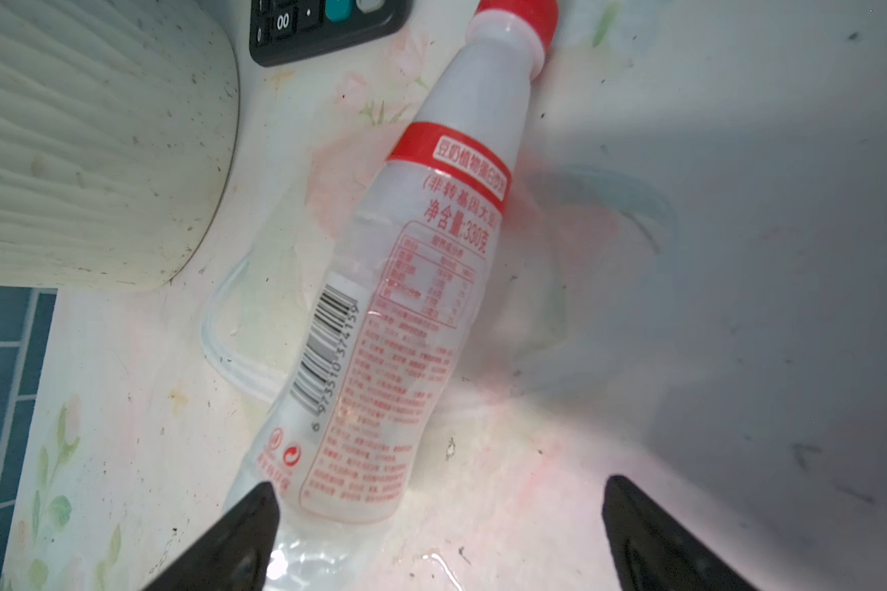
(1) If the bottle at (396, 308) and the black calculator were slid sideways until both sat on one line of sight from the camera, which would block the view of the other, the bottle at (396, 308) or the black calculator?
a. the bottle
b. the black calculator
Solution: a. the bottle
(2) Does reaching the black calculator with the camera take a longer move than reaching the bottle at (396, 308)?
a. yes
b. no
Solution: a. yes
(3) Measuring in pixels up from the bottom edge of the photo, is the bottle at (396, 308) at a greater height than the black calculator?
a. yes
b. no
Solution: b. no
